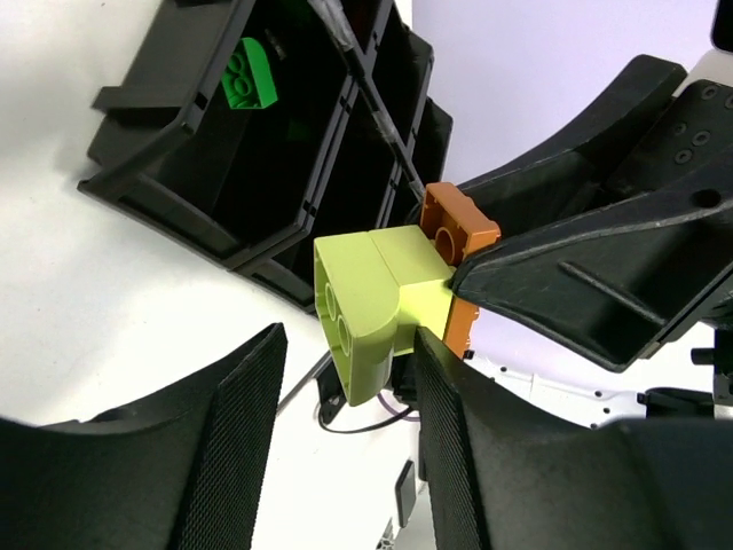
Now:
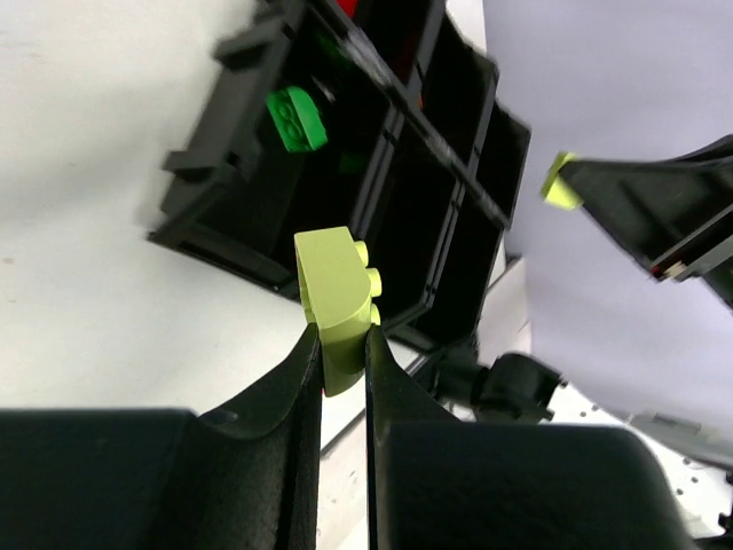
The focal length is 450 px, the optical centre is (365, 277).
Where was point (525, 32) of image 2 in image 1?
[448, 24]
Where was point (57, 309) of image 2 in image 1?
out of view
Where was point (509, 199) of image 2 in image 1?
hidden
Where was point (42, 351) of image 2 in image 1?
out of view
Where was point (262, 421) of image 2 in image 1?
on the gripper
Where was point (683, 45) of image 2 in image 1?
[582, 58]
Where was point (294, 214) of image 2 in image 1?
[235, 177]
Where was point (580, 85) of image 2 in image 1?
[494, 82]
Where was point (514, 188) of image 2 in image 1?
[438, 173]
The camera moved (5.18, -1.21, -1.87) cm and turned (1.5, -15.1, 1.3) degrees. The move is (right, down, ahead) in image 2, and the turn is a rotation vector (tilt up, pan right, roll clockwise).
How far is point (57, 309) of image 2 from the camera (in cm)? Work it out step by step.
In image 1: out of view, so can't triangulate
Estimated depth ~ 26.4 cm
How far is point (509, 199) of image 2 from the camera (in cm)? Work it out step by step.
In image 1: hidden, so can't triangulate
Estimated depth ~ 53.9 cm
